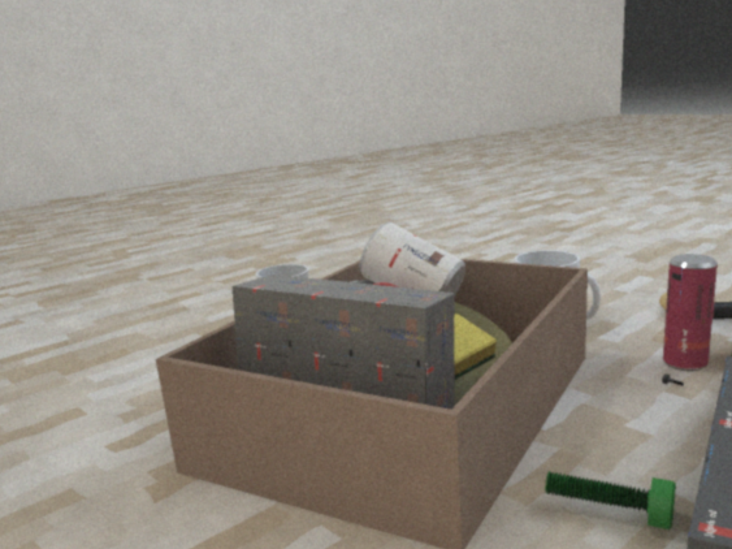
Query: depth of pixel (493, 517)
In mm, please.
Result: Close to 544 millimetres.
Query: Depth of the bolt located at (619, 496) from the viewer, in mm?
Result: Its depth is about 517 millimetres.
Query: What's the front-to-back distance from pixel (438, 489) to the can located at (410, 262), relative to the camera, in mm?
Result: The gap is 272 millimetres.
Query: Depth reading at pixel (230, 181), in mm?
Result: Somewhere near 2720 millimetres.
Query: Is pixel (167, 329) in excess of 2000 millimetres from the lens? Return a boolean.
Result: False
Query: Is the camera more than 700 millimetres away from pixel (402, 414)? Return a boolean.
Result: False
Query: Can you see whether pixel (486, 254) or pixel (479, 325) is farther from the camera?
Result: Pixel (486, 254), by depth.
